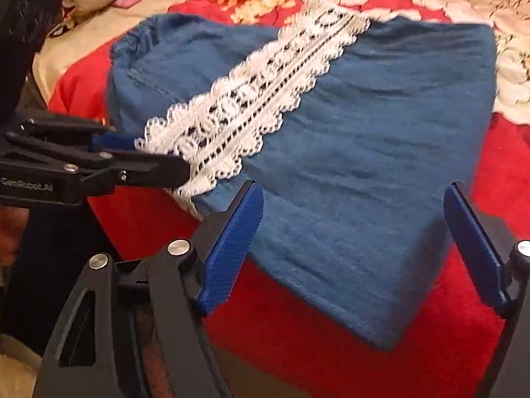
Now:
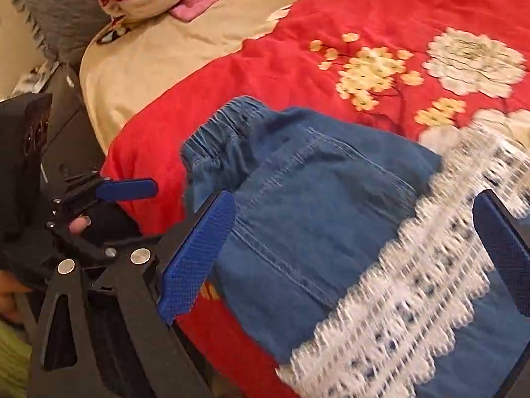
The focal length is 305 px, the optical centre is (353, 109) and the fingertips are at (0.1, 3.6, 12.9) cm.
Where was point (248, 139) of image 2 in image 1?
[156, 30]
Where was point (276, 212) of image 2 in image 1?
[166, 63]
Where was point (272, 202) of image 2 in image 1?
[166, 59]
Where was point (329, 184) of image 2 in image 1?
[207, 48]
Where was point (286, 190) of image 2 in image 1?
[177, 52]
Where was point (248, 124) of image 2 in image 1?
[157, 22]
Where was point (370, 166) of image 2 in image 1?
[238, 39]
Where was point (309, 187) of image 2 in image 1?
[193, 50]
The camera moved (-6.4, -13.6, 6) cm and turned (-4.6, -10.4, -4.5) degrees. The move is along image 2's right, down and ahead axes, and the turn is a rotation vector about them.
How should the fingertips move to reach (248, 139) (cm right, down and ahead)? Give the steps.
Match in image 1: (156, 30)
Lens distortion: too large to triangulate
Depth by eye ≈ 21.4 cm
Right of the camera ≈ -7.7 cm
Down from the camera ≈ 2.1 cm
Offset = (right, down, depth) − fingertips = (-7.7, 2.1, 21.4) − (0.1, 3.6, 12.9) = (-7.8, -1.5, 8.5) cm
Between the fingers? no
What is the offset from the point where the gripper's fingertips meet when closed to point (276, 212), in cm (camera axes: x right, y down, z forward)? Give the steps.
Match in image 1: (166, 63)
Lens distortion: too large to triangulate
Depth by eye ≈ 18.5 cm
Right of the camera ≈ -5.0 cm
Down from the camera ≈ 6.7 cm
Offset = (right, down, depth) − fingertips = (-5.0, 6.7, 18.5) − (0.1, 3.6, 12.9) = (-5.1, 3.1, 5.6) cm
Between the fingers? no
